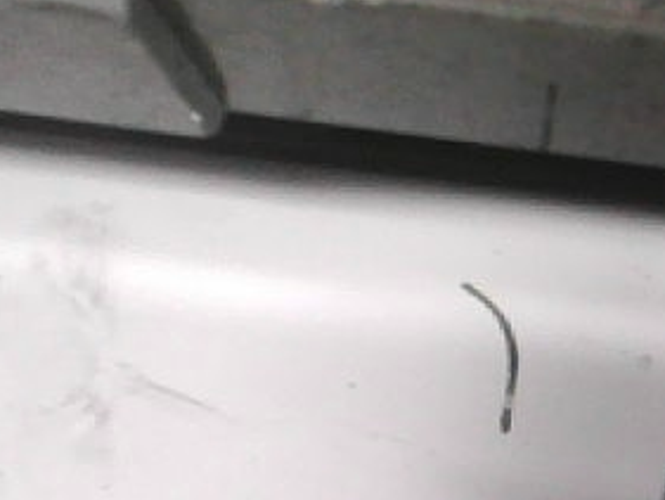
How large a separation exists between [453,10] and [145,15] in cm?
3.4

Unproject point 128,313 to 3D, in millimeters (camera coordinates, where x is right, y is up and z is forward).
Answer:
(-37, -12, 217)

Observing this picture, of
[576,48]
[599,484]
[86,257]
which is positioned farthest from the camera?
[86,257]

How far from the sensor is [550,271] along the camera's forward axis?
0.210 metres

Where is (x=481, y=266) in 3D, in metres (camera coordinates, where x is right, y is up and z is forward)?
(0.027, -0.003, 0.211)

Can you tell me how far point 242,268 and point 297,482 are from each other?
0.040 meters

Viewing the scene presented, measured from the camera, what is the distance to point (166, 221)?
0.220 m

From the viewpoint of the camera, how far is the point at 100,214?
0.222 m

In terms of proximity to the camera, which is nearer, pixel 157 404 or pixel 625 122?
pixel 625 122

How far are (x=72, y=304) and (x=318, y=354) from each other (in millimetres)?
46

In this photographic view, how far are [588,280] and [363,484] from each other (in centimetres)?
5.5

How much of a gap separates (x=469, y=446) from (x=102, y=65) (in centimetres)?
9.8

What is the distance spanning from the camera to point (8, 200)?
22.5 centimetres

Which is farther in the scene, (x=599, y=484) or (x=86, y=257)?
(x=86, y=257)

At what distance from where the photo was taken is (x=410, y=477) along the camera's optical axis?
0.205 metres

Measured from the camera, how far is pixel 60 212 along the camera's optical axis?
223 mm

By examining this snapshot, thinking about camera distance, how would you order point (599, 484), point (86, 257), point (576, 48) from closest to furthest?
point (576, 48) < point (599, 484) < point (86, 257)

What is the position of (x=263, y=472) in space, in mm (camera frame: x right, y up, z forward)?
(-12, -39, 208)

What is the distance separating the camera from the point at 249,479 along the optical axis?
0.208 meters

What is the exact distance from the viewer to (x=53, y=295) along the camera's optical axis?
0.220 meters

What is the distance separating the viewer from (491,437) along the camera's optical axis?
0.205 metres
